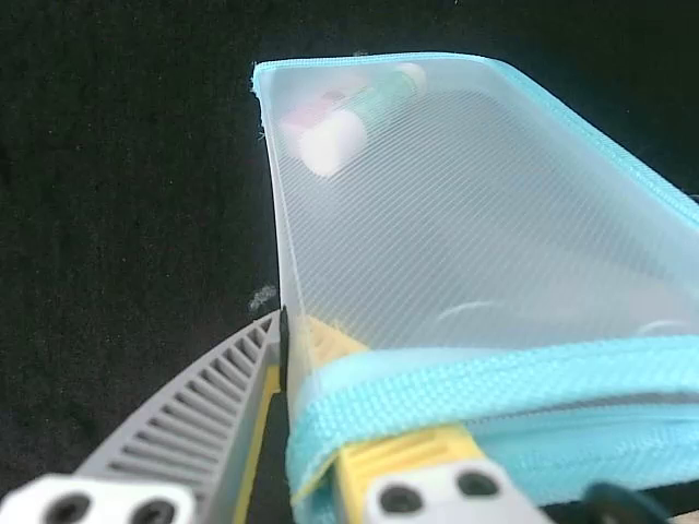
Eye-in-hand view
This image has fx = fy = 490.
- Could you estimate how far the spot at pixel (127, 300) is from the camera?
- 28.9 cm
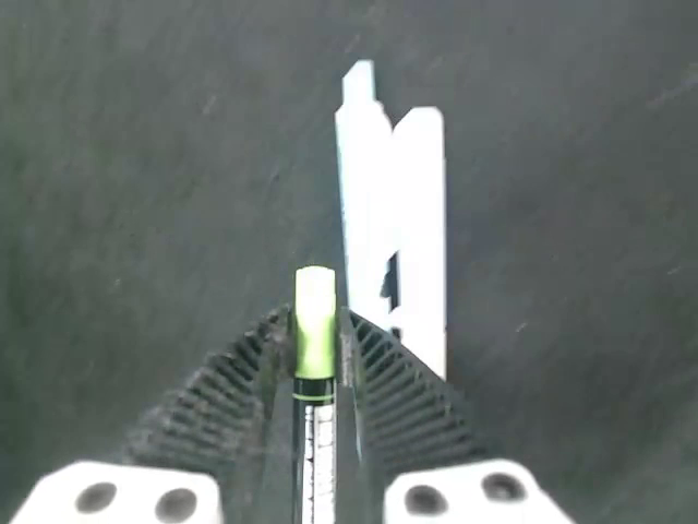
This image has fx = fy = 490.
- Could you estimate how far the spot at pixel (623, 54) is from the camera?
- 14.7 cm
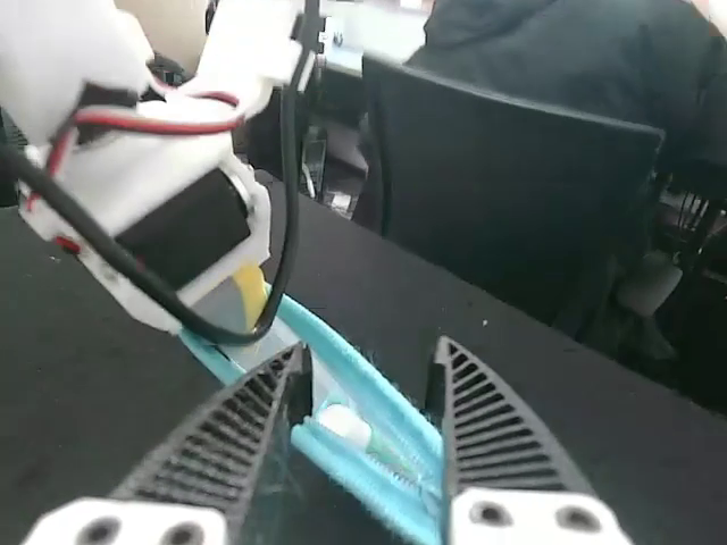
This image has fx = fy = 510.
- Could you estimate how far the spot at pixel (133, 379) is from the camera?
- 34.9 cm
